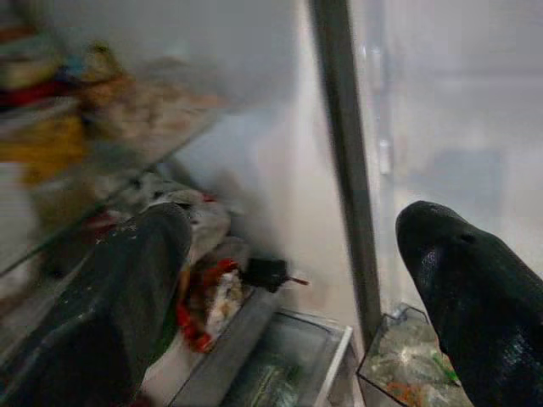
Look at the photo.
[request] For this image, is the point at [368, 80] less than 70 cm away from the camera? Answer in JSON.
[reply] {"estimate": true}
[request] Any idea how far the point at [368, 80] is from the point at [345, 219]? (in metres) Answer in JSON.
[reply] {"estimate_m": 0.162}
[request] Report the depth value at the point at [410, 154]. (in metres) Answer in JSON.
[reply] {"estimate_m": 0.303}
